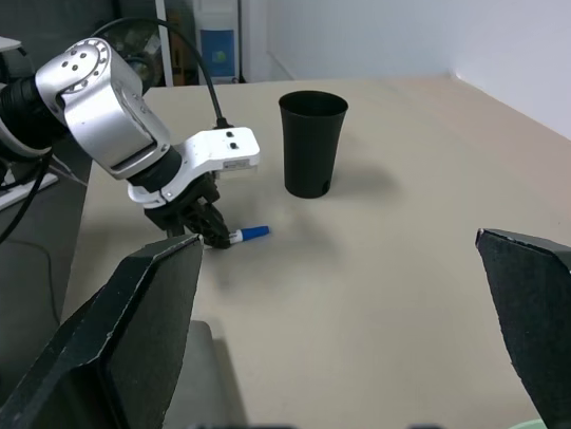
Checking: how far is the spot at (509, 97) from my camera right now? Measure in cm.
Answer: 79.3
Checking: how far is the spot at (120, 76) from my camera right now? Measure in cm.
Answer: 32.6
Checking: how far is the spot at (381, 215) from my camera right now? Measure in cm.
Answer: 49.8
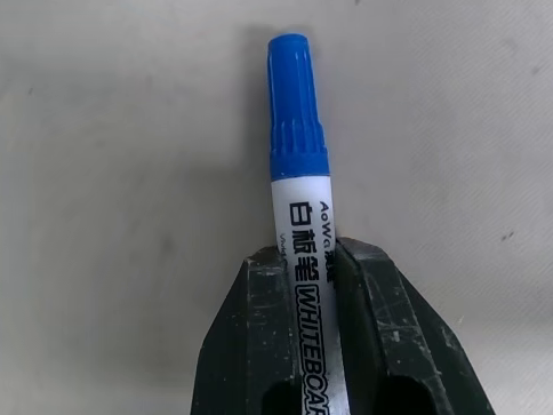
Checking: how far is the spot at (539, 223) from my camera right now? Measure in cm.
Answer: 10.8
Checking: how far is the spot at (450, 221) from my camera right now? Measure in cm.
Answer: 10.9
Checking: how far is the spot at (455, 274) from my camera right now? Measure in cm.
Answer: 10.9
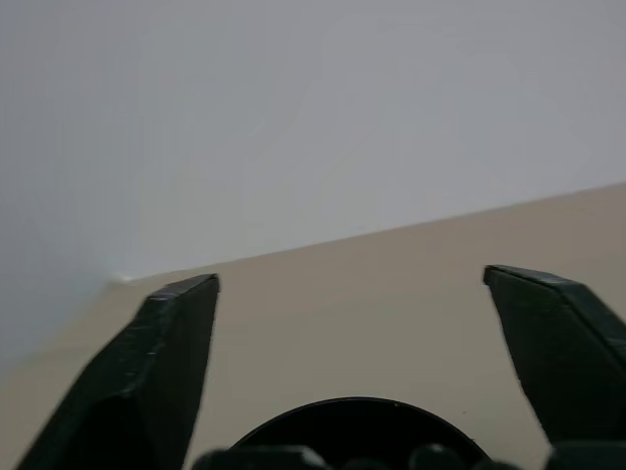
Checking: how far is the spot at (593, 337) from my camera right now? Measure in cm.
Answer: 6.5
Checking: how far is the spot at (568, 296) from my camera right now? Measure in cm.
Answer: 7.2
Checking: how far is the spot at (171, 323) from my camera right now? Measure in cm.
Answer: 7.0
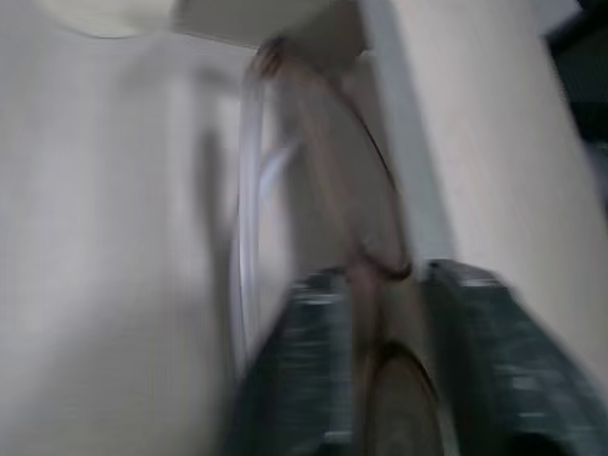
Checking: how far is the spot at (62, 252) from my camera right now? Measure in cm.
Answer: 11.4
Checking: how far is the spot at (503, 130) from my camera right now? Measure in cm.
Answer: 16.4
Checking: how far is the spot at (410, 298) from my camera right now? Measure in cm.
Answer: 9.4
